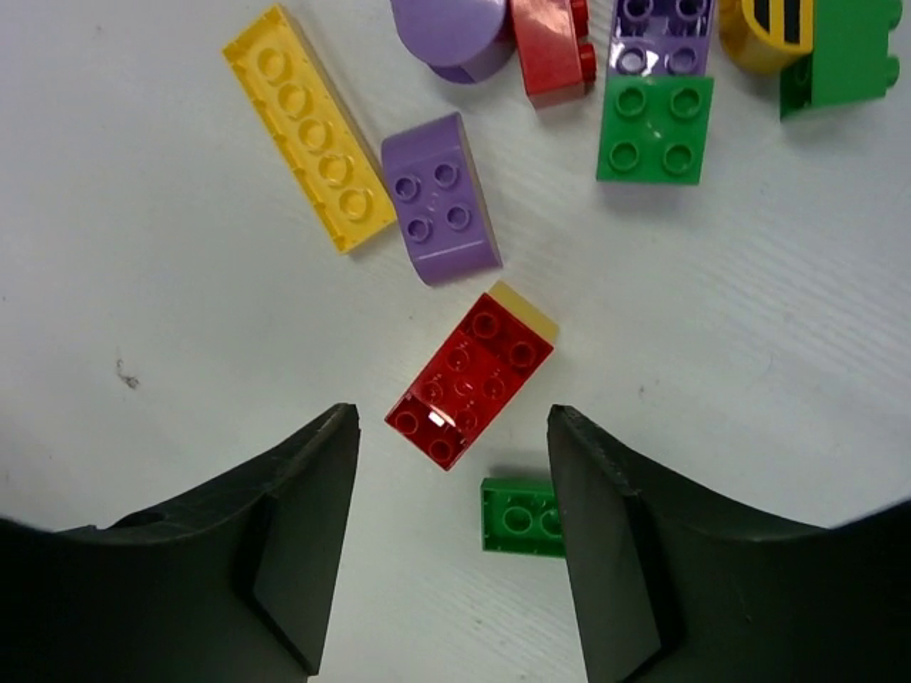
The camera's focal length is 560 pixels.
In image coordinates where x increases rightward, what sign, positive or negative, does the horizontal displacement from the yellow brick seen at (279, 71) to the purple brick seen at (429, 167) have? Answer in JSON.
Answer: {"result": "positive"}
If a person has spotted the green brick seen at (656, 114), is looking leftward in the picture the right advice for finding the purple brick seen at (429, 167)? Answer in JSON.
Answer: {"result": "yes"}
